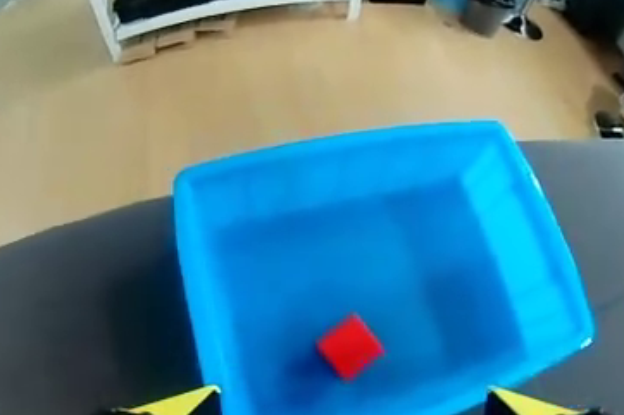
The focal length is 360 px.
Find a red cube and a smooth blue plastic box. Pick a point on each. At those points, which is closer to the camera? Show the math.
Red cube: at (349, 346), depth ≈ 20.6 cm
Smooth blue plastic box: at (457, 253), depth ≈ 27.2 cm
Compare the depths: 20.6 < 27.2
Closer: red cube
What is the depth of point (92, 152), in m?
1.015
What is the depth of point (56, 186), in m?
0.952
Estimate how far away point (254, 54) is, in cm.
125.2
